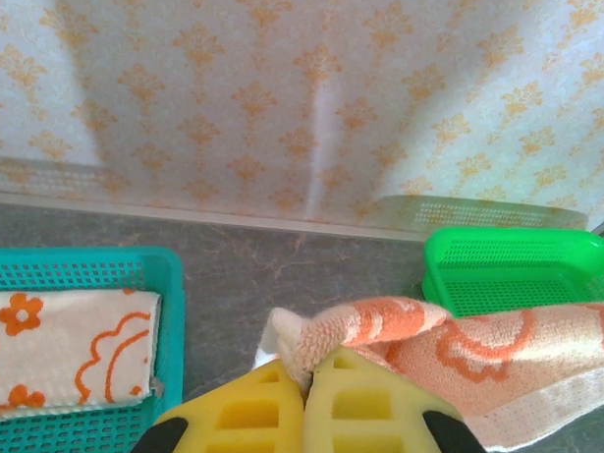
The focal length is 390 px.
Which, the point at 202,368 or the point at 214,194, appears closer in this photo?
the point at 202,368

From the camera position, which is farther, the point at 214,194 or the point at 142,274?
the point at 214,194

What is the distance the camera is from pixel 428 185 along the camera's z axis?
0.650 m

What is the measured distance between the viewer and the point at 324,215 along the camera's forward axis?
27.65 inches

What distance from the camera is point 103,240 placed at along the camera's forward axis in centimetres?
59.2

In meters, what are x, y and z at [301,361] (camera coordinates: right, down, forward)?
(0.000, 0.027, 0.078)

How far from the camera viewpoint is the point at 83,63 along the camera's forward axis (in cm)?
46.2

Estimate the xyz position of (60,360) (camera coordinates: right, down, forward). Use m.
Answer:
(-0.281, 0.155, 0.445)

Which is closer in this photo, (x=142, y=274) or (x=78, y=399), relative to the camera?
(x=78, y=399)

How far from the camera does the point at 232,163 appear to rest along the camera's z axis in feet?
1.957

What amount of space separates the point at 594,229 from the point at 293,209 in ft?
1.986

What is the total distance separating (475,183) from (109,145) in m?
0.583

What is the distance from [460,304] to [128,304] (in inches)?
19.78

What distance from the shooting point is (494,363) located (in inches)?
5.94

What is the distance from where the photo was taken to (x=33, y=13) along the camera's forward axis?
416 mm

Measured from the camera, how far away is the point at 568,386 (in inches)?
5.95

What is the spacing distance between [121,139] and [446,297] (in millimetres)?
509
